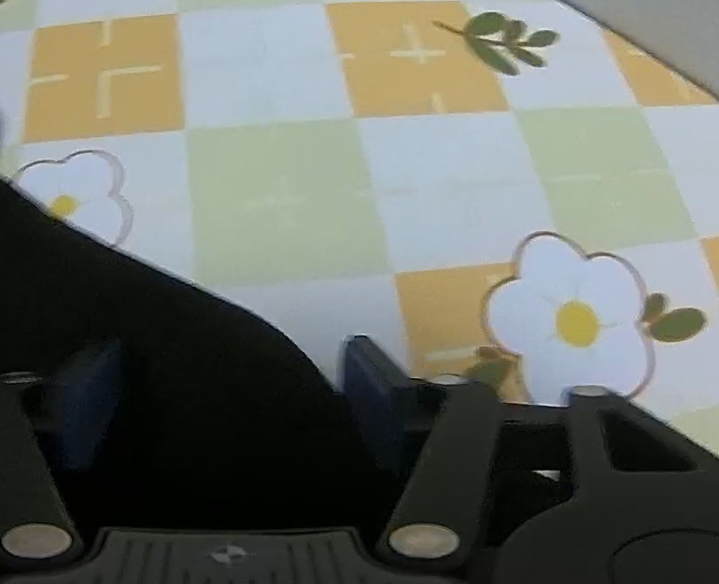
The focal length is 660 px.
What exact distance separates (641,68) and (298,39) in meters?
0.13

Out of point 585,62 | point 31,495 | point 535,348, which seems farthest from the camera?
point 585,62

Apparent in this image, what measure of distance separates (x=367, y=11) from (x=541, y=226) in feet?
0.32

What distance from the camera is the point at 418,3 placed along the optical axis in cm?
22.5

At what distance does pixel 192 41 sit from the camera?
0.20 metres

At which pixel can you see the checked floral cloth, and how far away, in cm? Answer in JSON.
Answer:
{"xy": [279, 172], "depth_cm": 18.7}

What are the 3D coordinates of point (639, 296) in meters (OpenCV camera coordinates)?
(0.086, 0.003, 0.189)

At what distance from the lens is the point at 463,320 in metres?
0.18

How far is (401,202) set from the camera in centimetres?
18.9

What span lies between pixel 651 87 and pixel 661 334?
0.323ft

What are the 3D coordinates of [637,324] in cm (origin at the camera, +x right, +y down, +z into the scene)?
(8.4, 1.1, 18.5)

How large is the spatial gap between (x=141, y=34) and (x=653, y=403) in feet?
0.66

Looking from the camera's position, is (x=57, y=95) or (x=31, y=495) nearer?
(x=31, y=495)

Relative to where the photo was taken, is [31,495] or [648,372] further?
[648,372]

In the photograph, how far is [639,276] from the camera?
0.19 meters

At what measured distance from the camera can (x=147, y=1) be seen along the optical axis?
8.15 inches

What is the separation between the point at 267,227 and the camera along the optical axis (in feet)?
0.59

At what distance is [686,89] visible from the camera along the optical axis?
0.746 ft
